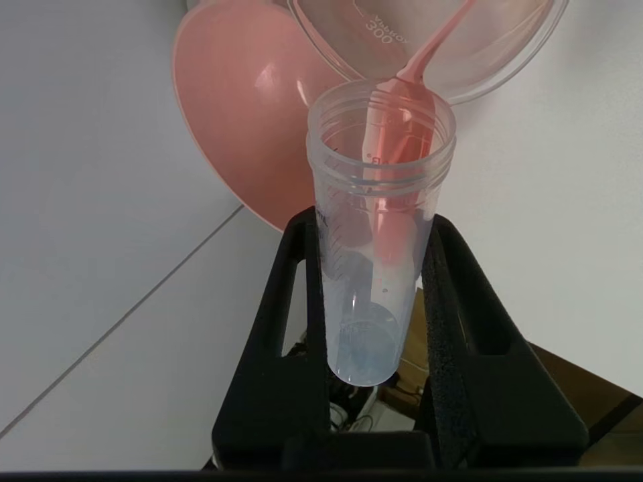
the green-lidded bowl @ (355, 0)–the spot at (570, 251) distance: not in the image
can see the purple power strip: no
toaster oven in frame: no
pink bowl position in the image: (238, 114)
